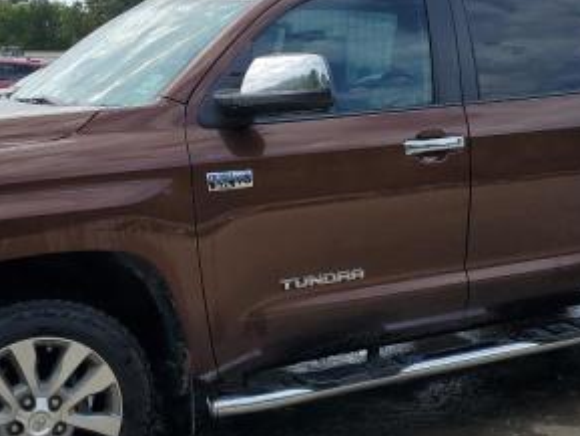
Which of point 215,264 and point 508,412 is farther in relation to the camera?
point 508,412

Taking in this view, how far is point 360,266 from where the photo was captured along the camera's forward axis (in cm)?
417

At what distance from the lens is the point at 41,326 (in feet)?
11.6

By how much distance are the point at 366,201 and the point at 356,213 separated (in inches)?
2.4

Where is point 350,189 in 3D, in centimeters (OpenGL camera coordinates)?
(22, 10, -410)

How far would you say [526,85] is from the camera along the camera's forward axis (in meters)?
4.68

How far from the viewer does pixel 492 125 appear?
4.47m

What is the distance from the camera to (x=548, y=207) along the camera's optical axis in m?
4.63

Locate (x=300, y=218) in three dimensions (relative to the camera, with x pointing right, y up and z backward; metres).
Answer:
(0.04, 0.00, -4.01)

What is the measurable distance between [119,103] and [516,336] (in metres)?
1.96

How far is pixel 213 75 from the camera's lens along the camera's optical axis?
3.96 m

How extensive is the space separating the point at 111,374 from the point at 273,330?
2.11 feet

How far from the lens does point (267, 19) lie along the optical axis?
13.6ft

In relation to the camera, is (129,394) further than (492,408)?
No

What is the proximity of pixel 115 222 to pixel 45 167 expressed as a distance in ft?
0.93

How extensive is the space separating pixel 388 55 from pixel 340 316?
1.03 meters

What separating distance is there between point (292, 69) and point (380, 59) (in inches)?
27.0

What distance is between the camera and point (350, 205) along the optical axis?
4113mm

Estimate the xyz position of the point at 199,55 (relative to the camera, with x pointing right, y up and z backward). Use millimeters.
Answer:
(-321, 578, -4025)

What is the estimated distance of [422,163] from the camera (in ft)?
14.0
